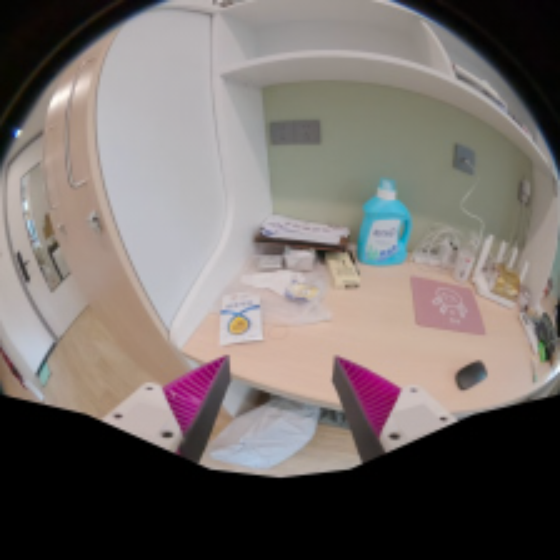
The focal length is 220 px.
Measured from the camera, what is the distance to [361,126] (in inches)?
20.93

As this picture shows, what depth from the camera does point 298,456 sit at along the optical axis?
2.564 ft

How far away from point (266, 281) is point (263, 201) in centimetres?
31.3

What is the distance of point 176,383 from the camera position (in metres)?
0.10

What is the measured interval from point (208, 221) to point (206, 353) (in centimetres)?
32.2

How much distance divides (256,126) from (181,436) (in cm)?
76.5

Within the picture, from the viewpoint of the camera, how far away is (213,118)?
428 mm

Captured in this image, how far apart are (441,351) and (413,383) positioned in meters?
0.12

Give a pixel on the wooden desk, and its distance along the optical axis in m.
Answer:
(326,351), 0.439 m

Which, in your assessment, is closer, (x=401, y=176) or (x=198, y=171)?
(x=198, y=171)

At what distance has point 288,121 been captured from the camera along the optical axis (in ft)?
1.94

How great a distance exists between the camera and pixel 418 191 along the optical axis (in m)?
0.58

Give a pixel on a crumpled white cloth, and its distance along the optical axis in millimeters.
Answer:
(258, 438), 671 millimeters

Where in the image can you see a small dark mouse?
(471, 376)

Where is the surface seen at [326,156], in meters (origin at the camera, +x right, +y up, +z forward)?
(0.153, 0.410, 0.637)

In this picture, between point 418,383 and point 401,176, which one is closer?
point 418,383

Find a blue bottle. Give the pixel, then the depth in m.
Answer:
(386, 226), 0.583 m

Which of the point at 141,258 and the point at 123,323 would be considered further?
the point at 123,323

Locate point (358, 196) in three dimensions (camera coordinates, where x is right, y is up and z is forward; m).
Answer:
(0.270, 0.286, 0.683)

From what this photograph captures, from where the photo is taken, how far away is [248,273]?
0.66 m

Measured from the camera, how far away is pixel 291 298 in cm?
54.3
